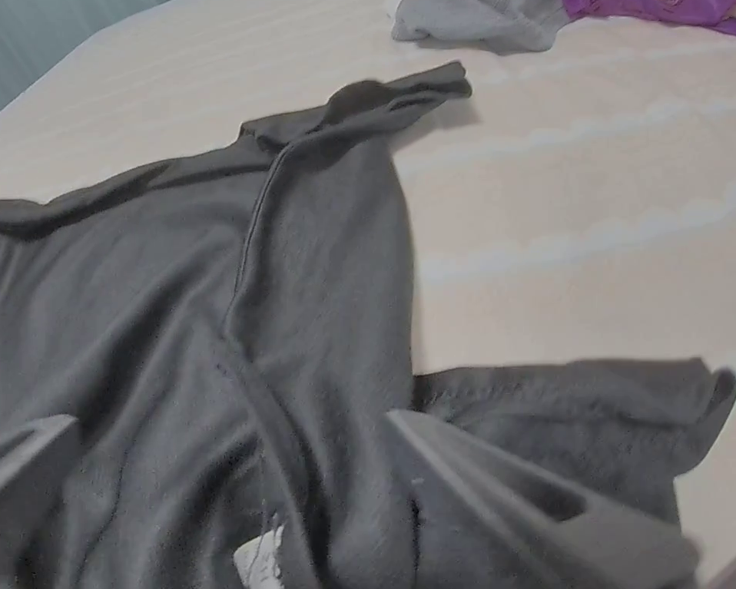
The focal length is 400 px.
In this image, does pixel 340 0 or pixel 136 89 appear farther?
pixel 340 0

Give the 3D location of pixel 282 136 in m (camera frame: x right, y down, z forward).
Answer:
(-0.047, -0.094, 0.222)

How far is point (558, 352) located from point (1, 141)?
2.631 ft

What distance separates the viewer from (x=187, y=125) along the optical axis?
1.021ft

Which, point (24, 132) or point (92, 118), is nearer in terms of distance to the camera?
point (92, 118)

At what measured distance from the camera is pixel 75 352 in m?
0.170

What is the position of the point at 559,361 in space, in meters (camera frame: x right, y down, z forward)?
(0.070, 0.025, 0.149)

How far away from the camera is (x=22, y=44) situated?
1.163m

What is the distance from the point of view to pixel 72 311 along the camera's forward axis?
7.45 inches

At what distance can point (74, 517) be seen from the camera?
118mm

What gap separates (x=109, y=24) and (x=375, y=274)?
6.015 ft

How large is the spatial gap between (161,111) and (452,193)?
0.319m

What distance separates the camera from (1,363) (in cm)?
16.9

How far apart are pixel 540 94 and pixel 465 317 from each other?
18.0 centimetres

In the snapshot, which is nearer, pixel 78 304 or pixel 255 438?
pixel 255 438

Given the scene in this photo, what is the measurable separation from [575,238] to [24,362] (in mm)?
289

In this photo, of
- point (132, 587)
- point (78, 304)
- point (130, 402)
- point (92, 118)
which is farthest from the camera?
point (92, 118)

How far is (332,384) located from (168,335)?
0.273 feet

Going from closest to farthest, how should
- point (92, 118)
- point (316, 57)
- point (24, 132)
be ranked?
point (316, 57), point (92, 118), point (24, 132)

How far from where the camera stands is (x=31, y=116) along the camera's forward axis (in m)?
0.492

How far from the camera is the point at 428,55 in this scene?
0.308 m

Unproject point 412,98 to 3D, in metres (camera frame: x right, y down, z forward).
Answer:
(0.031, -0.110, 0.220)

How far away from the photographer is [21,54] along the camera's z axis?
120.1 centimetres
